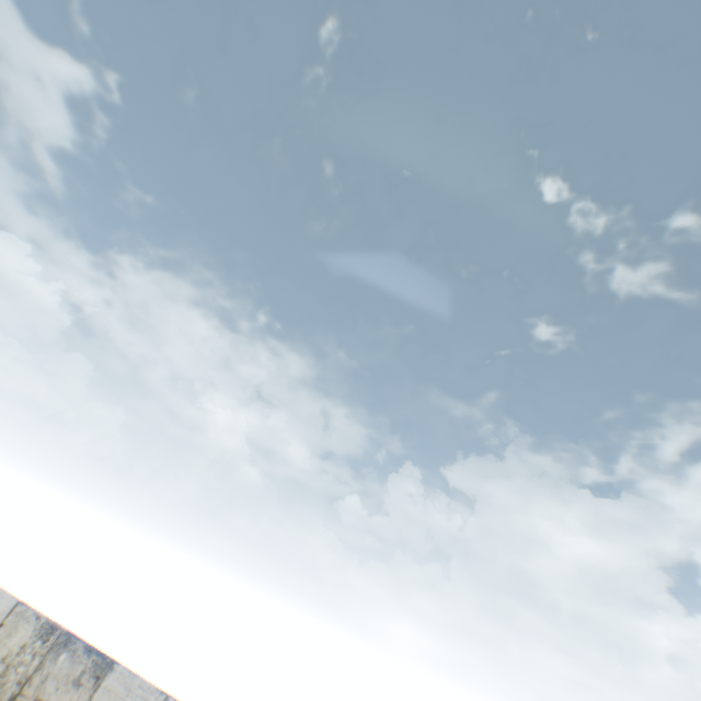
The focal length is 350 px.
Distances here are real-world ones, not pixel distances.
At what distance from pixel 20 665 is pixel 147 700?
254 cm

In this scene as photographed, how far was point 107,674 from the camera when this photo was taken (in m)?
6.07

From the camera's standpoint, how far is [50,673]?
613cm

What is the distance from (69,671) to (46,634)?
2.90 ft

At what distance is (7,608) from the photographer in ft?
22.3

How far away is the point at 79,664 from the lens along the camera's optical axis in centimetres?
618

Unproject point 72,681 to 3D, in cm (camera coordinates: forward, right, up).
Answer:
(604, -478, -571)

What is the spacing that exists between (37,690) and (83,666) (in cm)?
73

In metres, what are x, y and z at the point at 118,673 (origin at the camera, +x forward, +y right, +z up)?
(6.07, -4.01, -5.59)

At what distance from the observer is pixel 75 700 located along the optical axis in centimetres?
588

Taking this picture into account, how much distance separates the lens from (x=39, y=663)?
6.23 m

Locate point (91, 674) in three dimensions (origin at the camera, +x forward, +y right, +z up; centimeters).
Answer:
(609, -450, -562)

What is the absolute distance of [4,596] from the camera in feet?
22.8

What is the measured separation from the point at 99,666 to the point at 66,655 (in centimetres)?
70

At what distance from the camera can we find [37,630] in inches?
258

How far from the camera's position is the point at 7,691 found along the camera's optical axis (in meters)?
6.01
